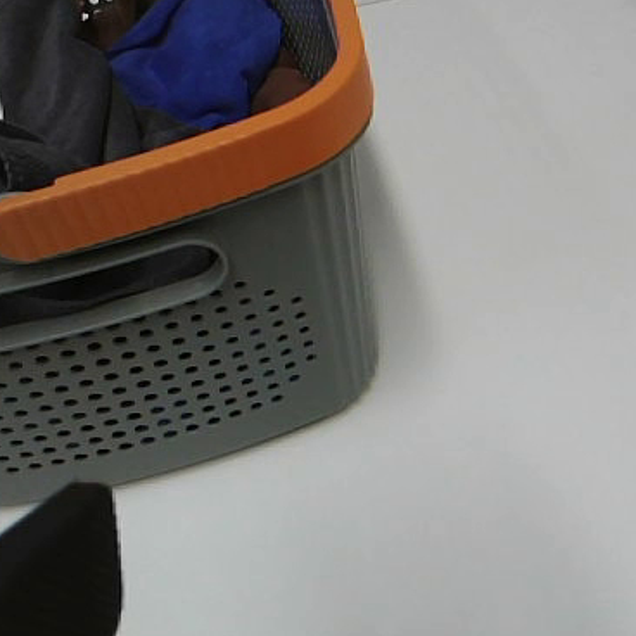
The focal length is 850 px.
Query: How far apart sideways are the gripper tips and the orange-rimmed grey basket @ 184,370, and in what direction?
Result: Left 8.3 cm.
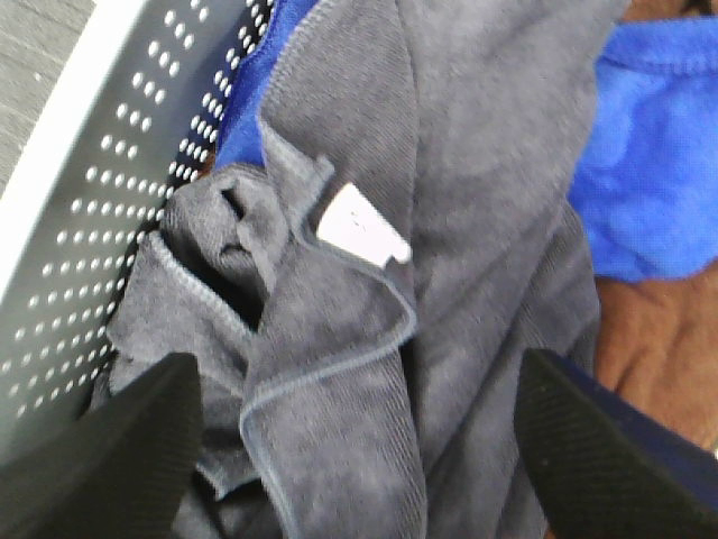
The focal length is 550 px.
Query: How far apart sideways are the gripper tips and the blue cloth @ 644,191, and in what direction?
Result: Right 12.1 cm.
